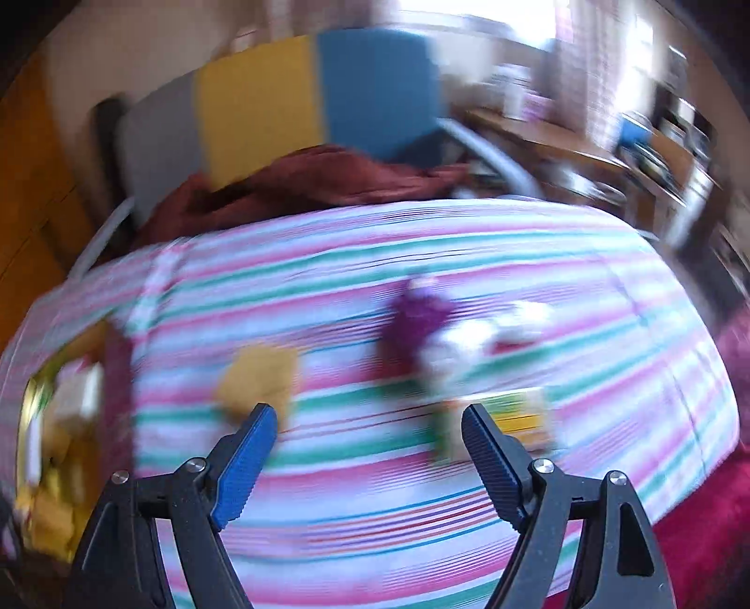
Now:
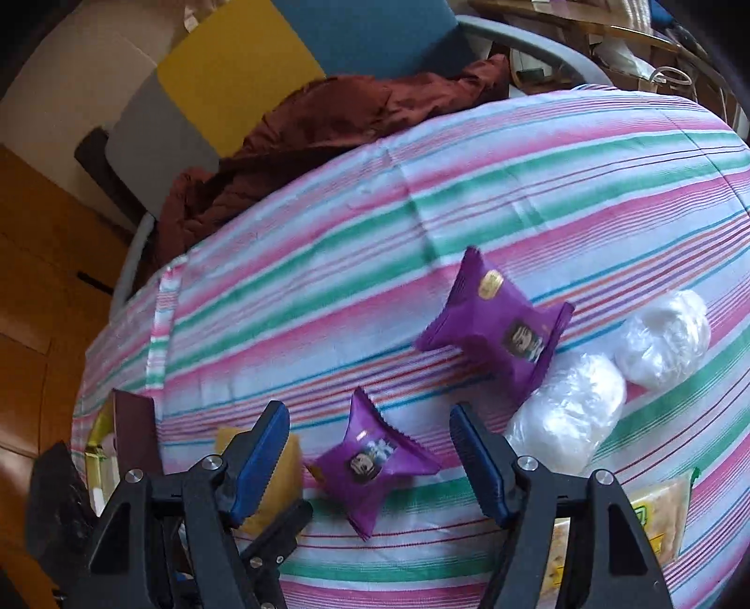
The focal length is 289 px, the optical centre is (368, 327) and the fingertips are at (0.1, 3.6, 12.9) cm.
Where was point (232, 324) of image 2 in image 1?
[239, 291]
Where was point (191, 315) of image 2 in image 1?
[197, 281]
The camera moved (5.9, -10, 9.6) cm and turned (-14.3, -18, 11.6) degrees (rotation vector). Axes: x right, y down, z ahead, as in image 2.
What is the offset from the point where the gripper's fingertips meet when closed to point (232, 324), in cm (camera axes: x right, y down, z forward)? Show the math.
In image 1: (239, 291)
Lens distortion: small
Corrected for the turn = (239, 291) rotated by (14.3, 18, -11.6) degrees = (322, 238)
Parallax in x = 322 - 232 = 90 px
Pixels from centre = 322 - 368 = -46 px
Depth = (focal length × move right - pixels from centre × move ahead) / parallax = (289 × 5.9 - (-46) × 9.6) / 90 = (1705.1 - (-441.6)) / 90 = 2146.7 / 90 = 23.9 cm
Right of the camera ≈ -12.2 cm
Down from the camera ≈ -0.2 cm
Offset = (right, down, depth) - fingertips = (-12.2, -0.2, 23.9) - (0.1, 3.6, 12.9) = (-12.3, -3.8, 11.0) cm
If I closed now, would that point be between the fingertips? no
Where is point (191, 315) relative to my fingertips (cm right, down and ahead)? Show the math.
In image 1: (197, 281)
Lens distortion: large, but it mostly cancels out here
Corrected for the turn = (197, 281) rotated by (14.3, 18, -11.6) degrees = (285, 239)
Parallax in x = 285 - 191 = 94 px
Pixels from centre = 285 - 368 = -83 px
Depth = (focal length × move right - pixels from centre × move ahead) / parallax = (289 × 5.9 - (-83) × 9.6) / 94 = (1705.1 - (-796.8)) / 94 = 2501.9 / 94 = 26.6 cm
Right of the camera ≈ -18.8 cm
Down from the camera ≈ -1.2 cm
Offset = (right, down, depth) - fingertips = (-18.8, -1.2, 26.6) - (0.1, 3.6, 12.9) = (-18.9, -4.8, 13.7) cm
If I closed now, would that point be between the fingertips? no
